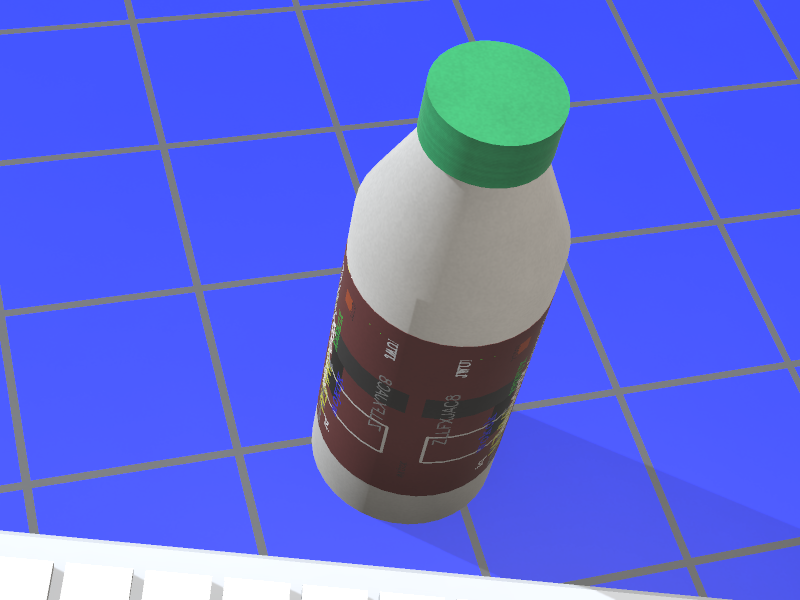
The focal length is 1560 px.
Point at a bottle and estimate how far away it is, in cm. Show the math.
Pixel: (445, 288)
Opposite edges: (346, 246), (545, 317)
Apparent size = √((545 - 346)² + (317 - 246)²) = 211 px
Physical size ≈ 4.8 cm
Distance = focal length × physical size / apparent size = 1560 × 4.8 / 211 = 35.5 cm
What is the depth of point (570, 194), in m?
0.493
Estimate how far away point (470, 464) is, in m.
0.396
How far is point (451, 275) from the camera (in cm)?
33.4
